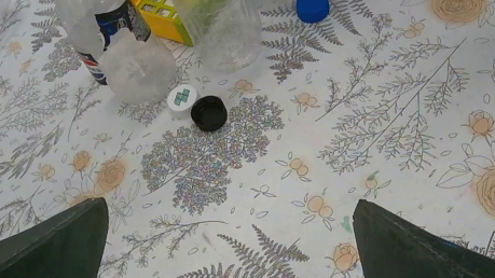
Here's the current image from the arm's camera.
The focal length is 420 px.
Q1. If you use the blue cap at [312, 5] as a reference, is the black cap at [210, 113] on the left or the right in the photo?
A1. left

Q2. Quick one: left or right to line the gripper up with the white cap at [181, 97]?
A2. left

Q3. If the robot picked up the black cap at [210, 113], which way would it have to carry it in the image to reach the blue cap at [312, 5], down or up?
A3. up

